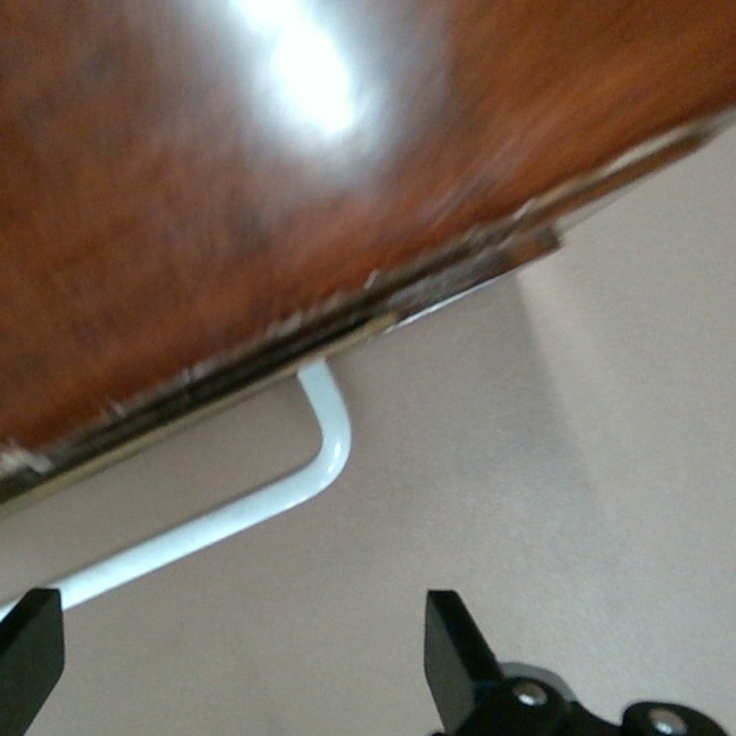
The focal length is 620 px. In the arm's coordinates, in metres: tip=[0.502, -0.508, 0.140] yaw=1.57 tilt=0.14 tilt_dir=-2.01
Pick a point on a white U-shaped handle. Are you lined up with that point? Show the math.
White U-shaped handle: at (246, 518)
Where the gripper would land: (299, 504)
Error right in the picture ≈ -0.027 m
Error up in the picture ≈ -0.007 m
Picture right, in the arm's axes = (cos(yaw), sin(yaw)) = (cos(1.57), sin(1.57)) = (0.001, 1.000)
Picture up, in the arm's axes = (-sin(yaw), cos(yaw)) = (-1.000, 0.001)
Move = error right × picture right + error up × picture up = -0.027 × (0.001, 1.000) + (-0.007) × (-1.000, 0.001) = (0.007, -0.027) m
Goal = tip + move = (0.502, -0.508) + (0.007, -0.027) = (0.509, -0.535) m
Distance to move = √(0.007² + (-0.027)²) = 0.028 m
Lined up (within 0.02 m)? 0.028 ≥ 0.02, so no
